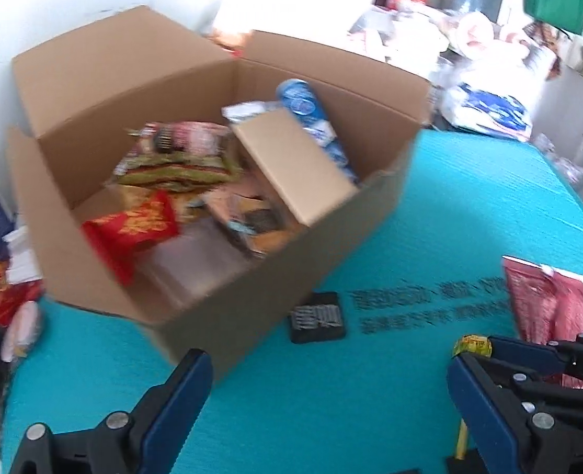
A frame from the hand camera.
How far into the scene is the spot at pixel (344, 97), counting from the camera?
About 266 millimetres.
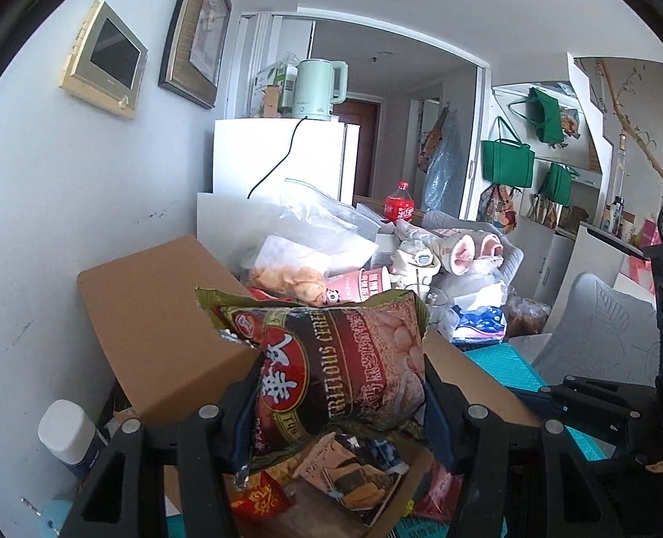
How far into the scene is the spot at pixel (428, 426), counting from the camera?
About 82 millimetres.
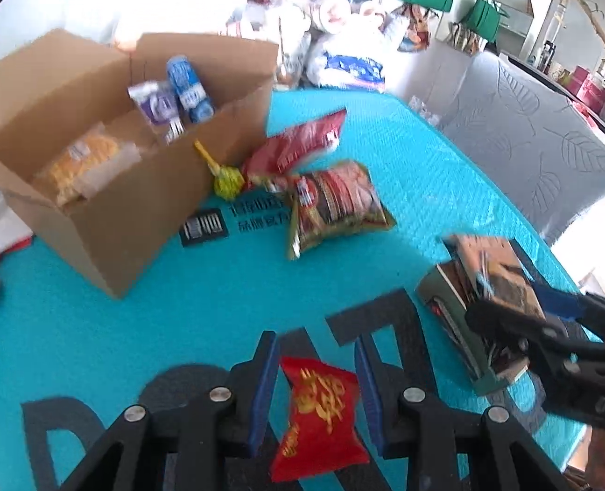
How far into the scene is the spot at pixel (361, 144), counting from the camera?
About 350 millimetres.
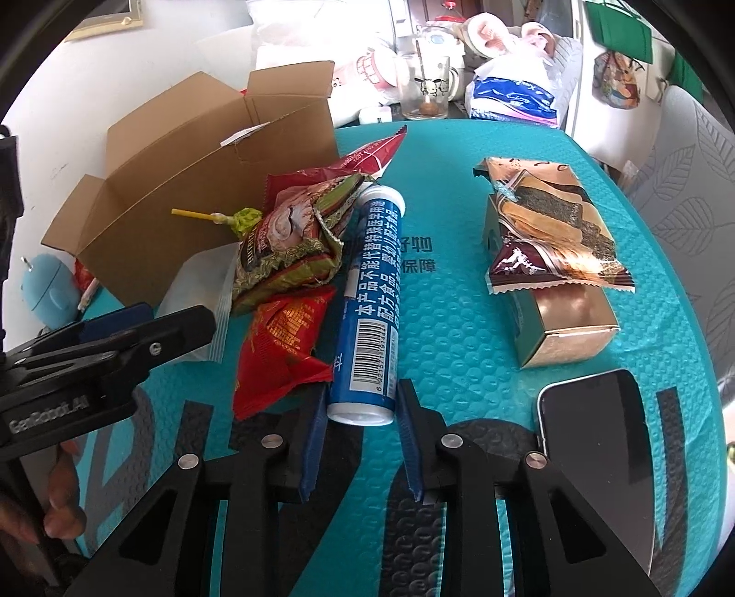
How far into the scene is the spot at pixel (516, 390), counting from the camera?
About 119 millimetres.
